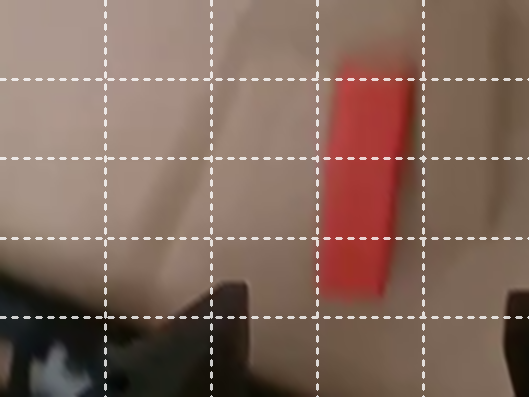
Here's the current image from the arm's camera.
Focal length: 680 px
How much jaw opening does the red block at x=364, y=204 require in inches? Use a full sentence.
For the red block at x=364, y=204, the width is 0.9 inches.
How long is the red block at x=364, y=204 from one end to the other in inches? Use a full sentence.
Measured along its longest side, the red block at x=364, y=204 is about 2.9 inches.
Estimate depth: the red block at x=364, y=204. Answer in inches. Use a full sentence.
In this image, the depth of the red block at x=364, y=204 is roughly 8.2 inches.
